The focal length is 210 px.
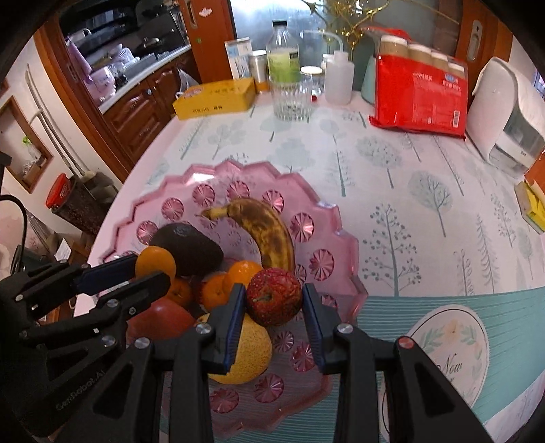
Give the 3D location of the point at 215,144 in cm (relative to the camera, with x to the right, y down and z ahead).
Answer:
(-10.7, -16.7, 34.9)

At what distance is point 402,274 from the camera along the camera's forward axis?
21.6 cm

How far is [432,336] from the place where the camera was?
175 mm

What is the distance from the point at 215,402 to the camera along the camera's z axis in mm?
132

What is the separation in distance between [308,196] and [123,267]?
6.82 inches

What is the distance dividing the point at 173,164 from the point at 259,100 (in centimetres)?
25.2

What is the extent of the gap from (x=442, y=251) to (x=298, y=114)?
345 mm

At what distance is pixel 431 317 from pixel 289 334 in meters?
0.179

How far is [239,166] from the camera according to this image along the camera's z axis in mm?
222

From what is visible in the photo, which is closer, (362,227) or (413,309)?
(413,309)

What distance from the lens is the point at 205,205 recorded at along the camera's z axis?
0.789ft

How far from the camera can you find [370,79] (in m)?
0.342

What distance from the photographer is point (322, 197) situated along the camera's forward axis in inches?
10.79

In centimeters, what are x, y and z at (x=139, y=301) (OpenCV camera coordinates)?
(-7.7, 3.8, 9.7)

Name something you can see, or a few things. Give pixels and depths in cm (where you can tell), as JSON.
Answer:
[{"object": "pink scalloped plate", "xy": [337, 239], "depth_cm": 17.5}, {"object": "dark avocado", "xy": [191, 249], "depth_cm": 19.8}, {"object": "yellow pear", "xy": [252, 354], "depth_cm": 13.6}, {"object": "teal placemat", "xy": [443, 341]}, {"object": "small red apple", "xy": [274, 296], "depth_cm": 10.3}, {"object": "spotted banana", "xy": [269, 232], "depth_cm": 19.4}]

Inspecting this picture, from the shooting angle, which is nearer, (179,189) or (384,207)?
(179,189)

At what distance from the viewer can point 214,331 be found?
7.7cm
